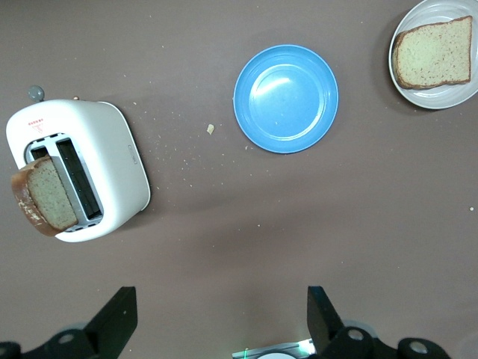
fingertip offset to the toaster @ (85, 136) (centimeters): left: 22.4, up: 10.7, forward: 27.6
